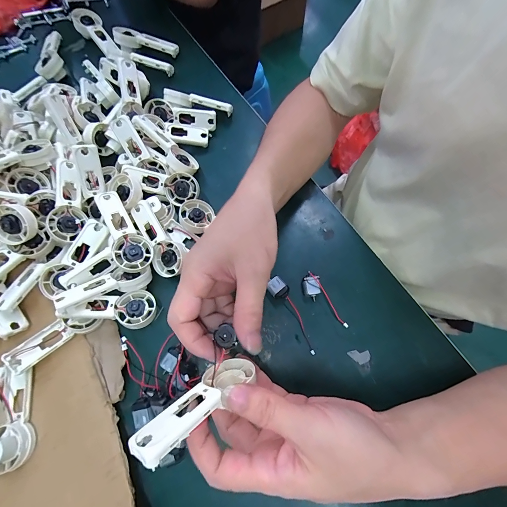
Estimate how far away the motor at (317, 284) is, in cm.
31.1
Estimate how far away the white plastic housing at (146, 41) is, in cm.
41.2
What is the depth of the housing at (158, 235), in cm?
32.0
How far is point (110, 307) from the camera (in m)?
0.283
